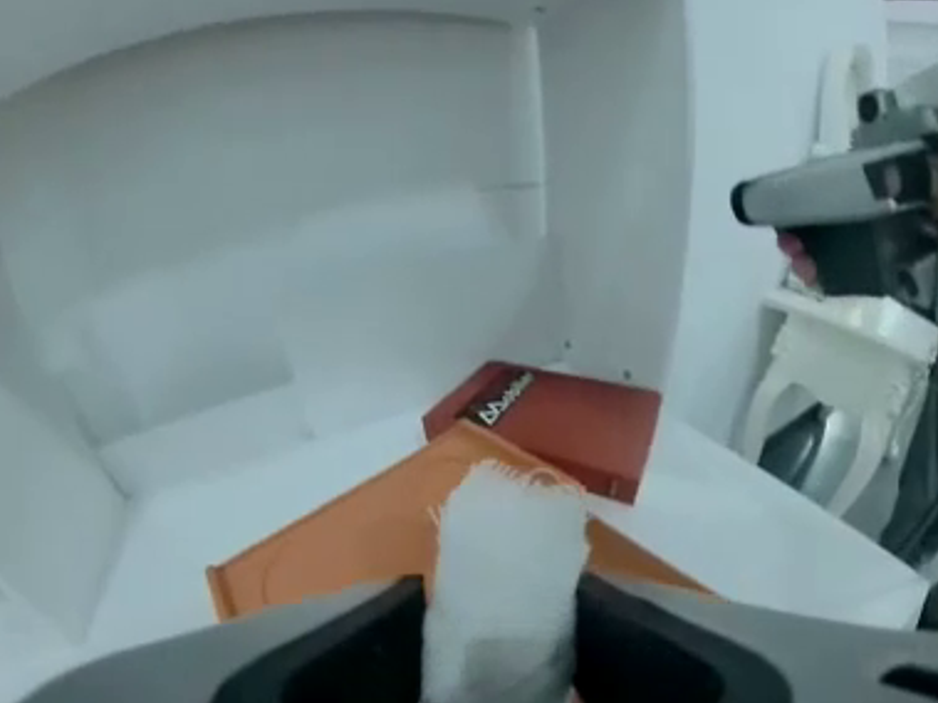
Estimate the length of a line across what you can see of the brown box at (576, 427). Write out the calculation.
Actual size ≈ 24.7 cm
Endpoints: (456, 391), (650, 450)
Size in the image = √((650 - 456)² + (450 - 391)²) = 203 px
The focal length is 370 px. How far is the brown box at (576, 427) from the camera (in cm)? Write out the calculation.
Distance = focal length × actual size / size in the image = 370 × 24.7 / 203 = 45.0 cm
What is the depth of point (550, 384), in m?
0.493
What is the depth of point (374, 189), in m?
0.427
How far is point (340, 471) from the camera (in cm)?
42.1
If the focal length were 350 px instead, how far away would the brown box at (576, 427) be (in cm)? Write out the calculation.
Distance = focal length × actual size / size in the image = 350 × 24.7 / 203 = 42.6 cm
